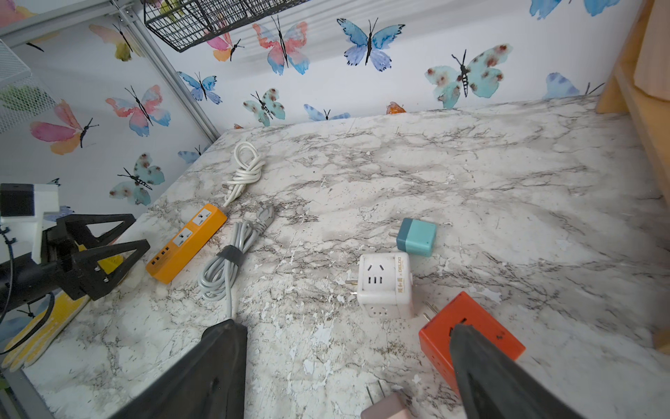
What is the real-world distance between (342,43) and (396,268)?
0.484 m

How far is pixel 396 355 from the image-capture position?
0.856 feet

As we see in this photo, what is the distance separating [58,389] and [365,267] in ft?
1.705

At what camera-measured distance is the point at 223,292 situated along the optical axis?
0.384 m

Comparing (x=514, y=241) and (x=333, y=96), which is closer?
(x=514, y=241)

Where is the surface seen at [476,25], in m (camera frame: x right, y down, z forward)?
(0.248, -0.301, 0.415)

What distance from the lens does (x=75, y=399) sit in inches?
13.64

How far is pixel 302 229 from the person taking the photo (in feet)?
1.399

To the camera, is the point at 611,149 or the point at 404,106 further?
the point at 404,106

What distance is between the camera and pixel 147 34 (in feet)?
2.169

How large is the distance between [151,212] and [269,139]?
37.0cm

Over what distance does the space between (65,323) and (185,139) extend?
543 millimetres

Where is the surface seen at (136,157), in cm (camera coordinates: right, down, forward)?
(-58.9, -13.9, 68.6)

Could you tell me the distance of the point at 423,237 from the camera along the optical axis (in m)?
0.312

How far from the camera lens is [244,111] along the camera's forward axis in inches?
30.02

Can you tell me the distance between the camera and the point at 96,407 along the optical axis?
0.329 meters

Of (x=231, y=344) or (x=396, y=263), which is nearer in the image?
(x=231, y=344)
